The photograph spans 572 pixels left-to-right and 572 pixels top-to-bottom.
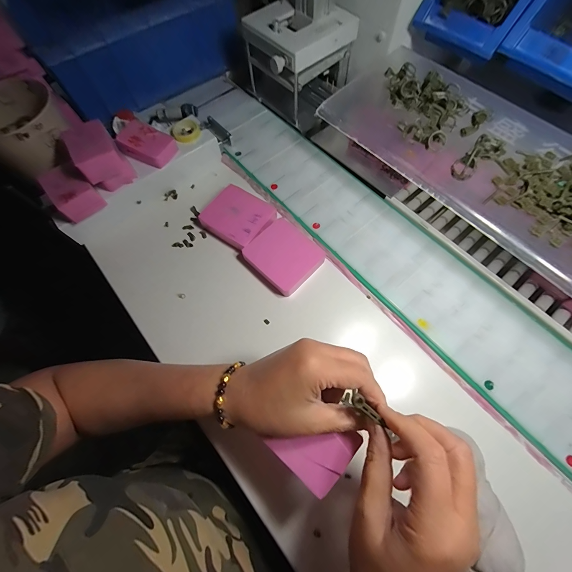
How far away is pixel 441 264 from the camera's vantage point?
1.204ft

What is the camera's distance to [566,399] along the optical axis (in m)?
0.30

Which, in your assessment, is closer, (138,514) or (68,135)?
(138,514)

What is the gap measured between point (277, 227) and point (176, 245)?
151 millimetres

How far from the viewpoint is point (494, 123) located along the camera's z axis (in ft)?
1.08

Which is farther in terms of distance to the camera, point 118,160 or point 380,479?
point 118,160

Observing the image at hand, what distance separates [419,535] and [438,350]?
21.6cm

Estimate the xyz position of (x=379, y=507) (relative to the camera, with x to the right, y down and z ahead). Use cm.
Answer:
(6.1, 14.3, 17.7)

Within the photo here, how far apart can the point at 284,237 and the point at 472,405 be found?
1.001 ft

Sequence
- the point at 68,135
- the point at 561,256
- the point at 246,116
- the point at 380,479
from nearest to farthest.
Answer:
the point at 380,479, the point at 561,256, the point at 68,135, the point at 246,116

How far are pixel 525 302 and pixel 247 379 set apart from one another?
365mm

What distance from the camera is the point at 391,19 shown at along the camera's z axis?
0.40 metres

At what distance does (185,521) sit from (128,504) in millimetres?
45

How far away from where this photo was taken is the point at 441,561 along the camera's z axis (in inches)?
5.69

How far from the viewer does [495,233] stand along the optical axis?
0.28 metres

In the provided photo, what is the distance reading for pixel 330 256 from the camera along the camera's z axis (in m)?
0.38

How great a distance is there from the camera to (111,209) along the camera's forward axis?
40.1 cm

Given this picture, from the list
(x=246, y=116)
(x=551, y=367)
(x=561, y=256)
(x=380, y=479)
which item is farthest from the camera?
(x=246, y=116)

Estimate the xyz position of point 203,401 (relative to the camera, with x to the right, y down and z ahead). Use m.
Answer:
(-0.068, 0.095, 0.226)

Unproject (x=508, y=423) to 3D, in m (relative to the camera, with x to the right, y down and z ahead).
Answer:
(0.246, 0.152, 0.303)

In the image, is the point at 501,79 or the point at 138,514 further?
the point at 501,79

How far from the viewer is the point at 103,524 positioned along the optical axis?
0.592ft

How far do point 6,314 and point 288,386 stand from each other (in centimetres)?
81.2
